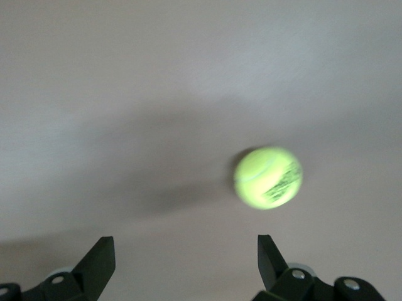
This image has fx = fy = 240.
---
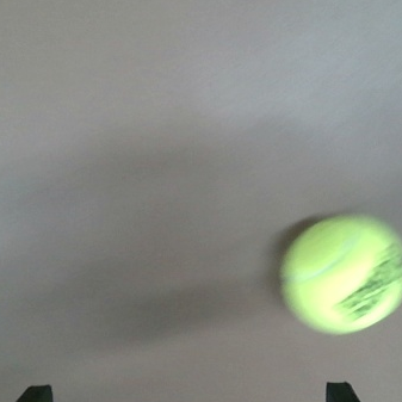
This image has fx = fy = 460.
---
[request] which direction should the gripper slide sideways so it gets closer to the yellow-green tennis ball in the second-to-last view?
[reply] right
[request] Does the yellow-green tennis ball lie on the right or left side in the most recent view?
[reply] right
